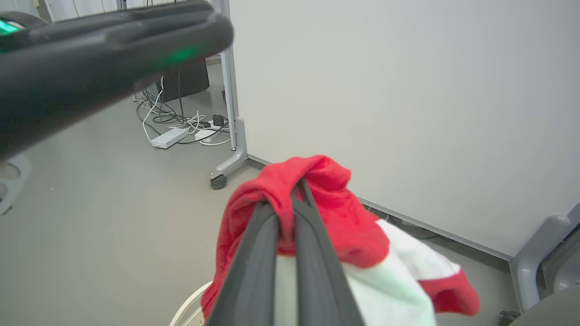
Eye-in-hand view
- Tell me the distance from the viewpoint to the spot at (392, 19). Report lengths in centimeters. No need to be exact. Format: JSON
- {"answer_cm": 47}
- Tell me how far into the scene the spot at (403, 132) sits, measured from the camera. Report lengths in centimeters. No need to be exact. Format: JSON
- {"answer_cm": 56}
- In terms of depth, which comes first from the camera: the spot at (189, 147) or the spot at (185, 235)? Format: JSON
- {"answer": "spot at (185, 235)"}
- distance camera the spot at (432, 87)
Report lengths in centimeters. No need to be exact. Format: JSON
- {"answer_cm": 48}
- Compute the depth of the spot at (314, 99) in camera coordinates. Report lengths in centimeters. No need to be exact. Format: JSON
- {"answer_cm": 66}
